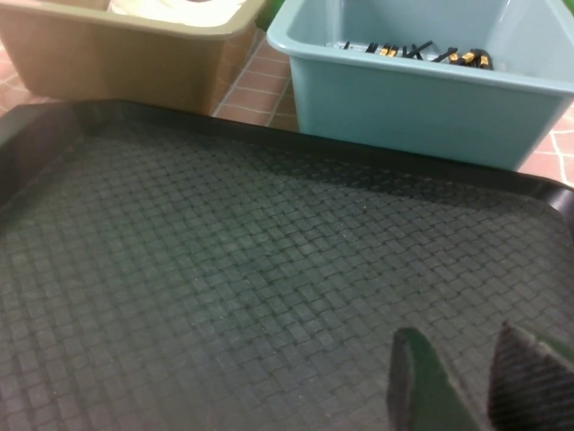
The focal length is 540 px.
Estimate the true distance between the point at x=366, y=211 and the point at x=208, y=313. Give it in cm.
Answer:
14.2 centimetres
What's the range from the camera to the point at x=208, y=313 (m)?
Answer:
0.293 metres
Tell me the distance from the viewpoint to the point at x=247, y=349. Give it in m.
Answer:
0.278 metres
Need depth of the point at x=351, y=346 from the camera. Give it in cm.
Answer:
28.5 centimetres
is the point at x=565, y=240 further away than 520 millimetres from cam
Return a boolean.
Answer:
false
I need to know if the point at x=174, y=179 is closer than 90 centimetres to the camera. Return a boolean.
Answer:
true
